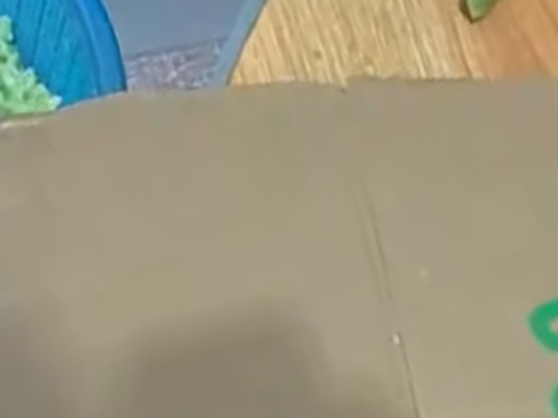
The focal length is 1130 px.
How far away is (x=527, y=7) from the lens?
16.23 inches

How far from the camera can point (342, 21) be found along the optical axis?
405 millimetres

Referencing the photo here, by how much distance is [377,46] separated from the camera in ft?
1.311

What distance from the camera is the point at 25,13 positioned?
622mm

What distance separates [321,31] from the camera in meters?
0.398

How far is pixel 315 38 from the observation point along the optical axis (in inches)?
15.59
